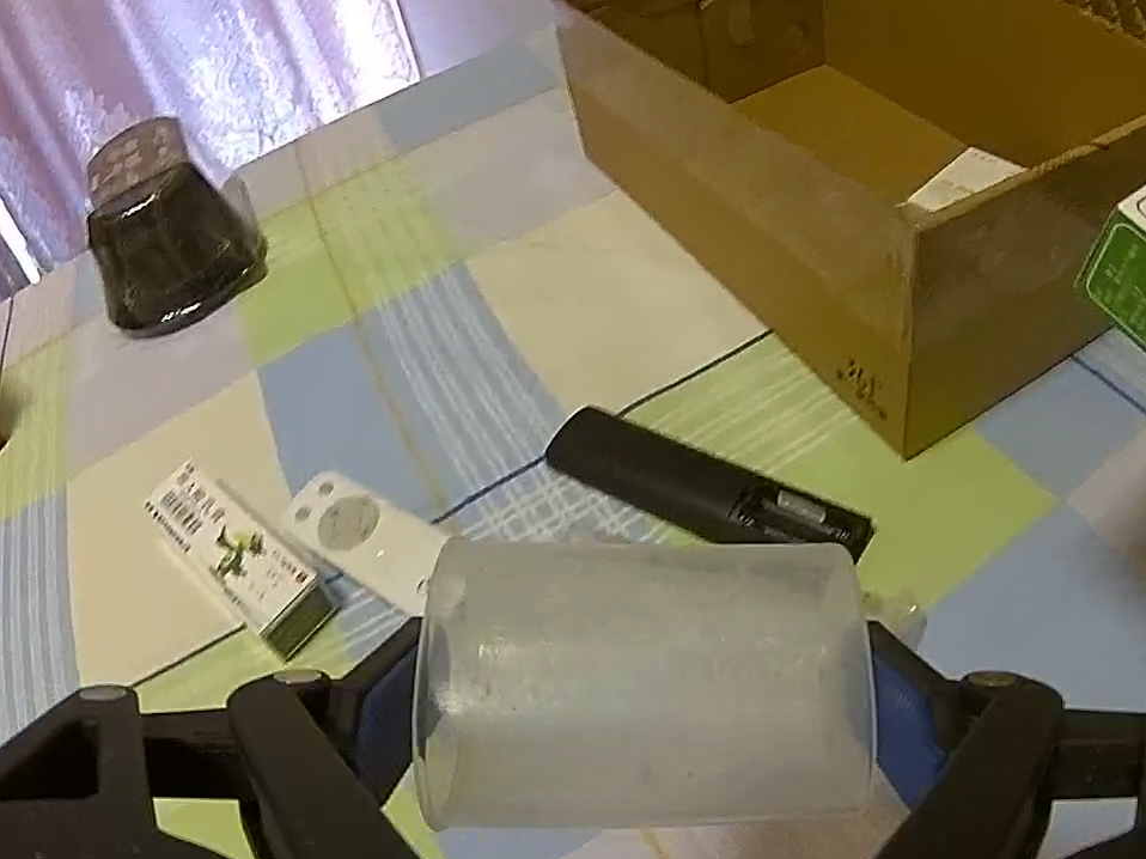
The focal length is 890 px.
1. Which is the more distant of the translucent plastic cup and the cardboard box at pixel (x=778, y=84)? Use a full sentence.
Depth comparison of the translucent plastic cup and the cardboard box at pixel (x=778, y=84): the farther is the cardboard box.
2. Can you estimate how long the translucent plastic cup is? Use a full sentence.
The estimate for the length of the translucent plastic cup is 3 inches.
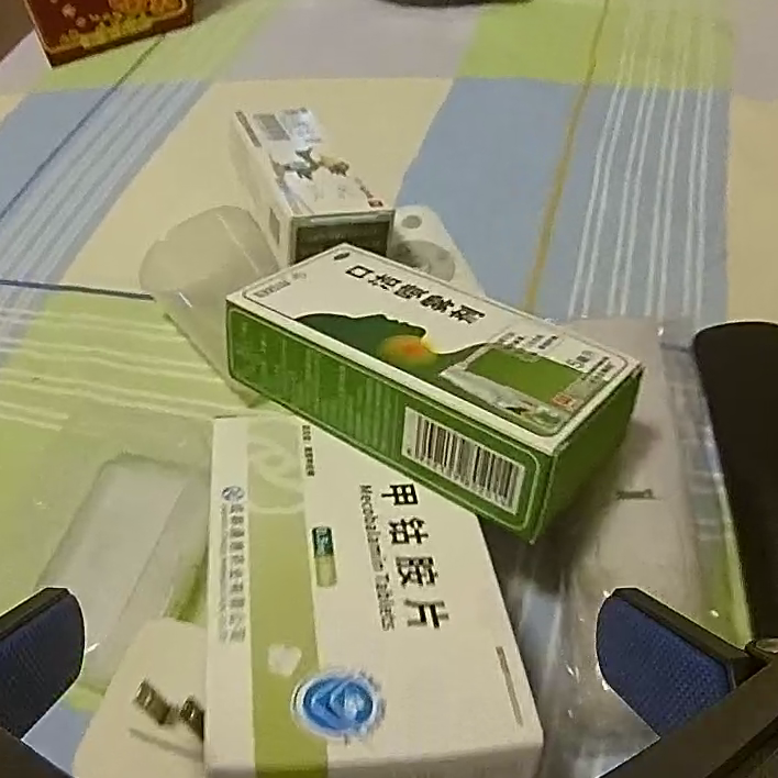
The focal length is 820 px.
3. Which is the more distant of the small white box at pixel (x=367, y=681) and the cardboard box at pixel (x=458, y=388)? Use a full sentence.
Depth comparison of the small white box at pixel (x=367, y=681) and the cardboard box at pixel (x=458, y=388): the farther is the cardboard box.
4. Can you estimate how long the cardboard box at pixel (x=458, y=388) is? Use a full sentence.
The estimate for the length of the cardboard box at pixel (x=458, y=388) is 5 inches.
